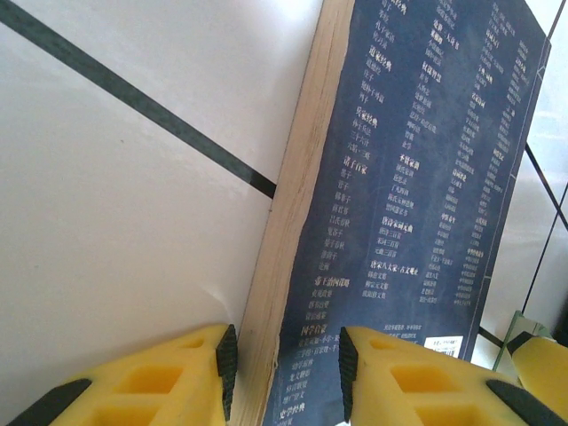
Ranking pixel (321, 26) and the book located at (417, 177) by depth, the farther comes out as the book located at (417, 177).
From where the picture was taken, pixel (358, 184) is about 10 cm away.
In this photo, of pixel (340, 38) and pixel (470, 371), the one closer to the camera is pixel (470, 371).
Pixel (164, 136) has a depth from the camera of 8 cm.
